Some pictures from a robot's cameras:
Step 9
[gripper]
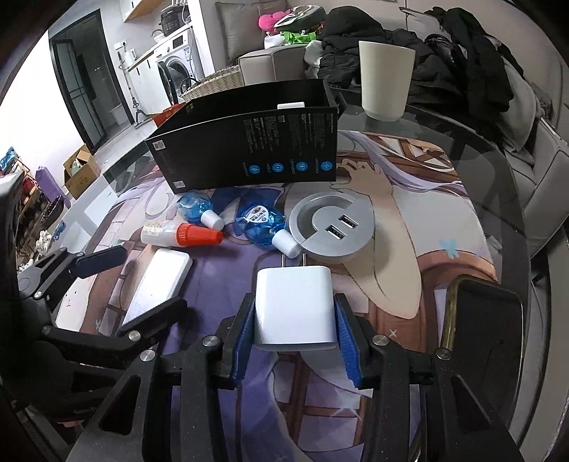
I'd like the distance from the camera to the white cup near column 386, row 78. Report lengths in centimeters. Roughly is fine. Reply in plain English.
21 centimetres from the camera.
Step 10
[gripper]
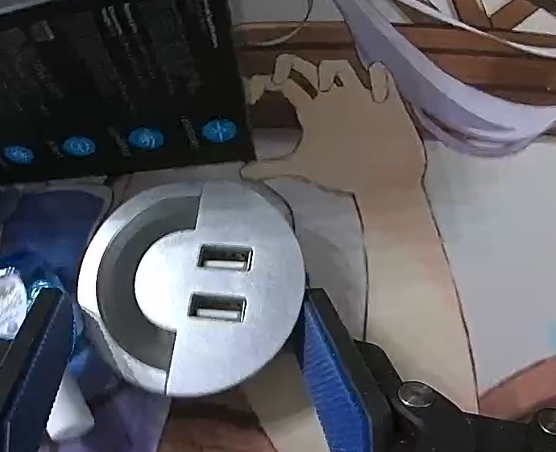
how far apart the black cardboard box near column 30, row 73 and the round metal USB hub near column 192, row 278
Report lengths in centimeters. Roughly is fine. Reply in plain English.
Roughly 7 centimetres.
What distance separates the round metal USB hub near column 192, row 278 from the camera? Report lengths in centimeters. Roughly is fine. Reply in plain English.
The depth is 12 centimetres.
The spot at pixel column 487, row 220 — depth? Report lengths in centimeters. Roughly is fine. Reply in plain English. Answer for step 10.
I'd estimate 14 centimetres.
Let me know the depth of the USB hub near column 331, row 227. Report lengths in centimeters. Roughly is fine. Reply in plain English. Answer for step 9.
Approximately 14 centimetres.
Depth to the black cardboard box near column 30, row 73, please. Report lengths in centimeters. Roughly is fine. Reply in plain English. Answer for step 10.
Estimated at 11 centimetres.
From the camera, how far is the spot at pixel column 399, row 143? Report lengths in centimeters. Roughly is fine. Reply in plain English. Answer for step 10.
I'd estimate 16 centimetres.
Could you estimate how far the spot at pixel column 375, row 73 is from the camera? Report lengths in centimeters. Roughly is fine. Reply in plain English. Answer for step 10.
It's roughly 17 centimetres from the lens.
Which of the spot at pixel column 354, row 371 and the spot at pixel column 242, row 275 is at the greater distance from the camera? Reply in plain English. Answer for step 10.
It would be the spot at pixel column 242, row 275.
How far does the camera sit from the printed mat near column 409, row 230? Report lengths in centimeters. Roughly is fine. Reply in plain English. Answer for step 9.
Roughly 16 centimetres from the viewpoint.
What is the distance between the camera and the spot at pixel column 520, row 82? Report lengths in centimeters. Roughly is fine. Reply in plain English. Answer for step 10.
Estimated at 16 centimetres.
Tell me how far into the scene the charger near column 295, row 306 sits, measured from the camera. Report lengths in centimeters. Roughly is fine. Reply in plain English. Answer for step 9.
10 centimetres.
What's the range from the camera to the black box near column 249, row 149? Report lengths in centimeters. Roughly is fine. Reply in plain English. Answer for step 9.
About 17 centimetres.
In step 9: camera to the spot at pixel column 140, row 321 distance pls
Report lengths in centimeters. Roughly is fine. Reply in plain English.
10 centimetres or so.
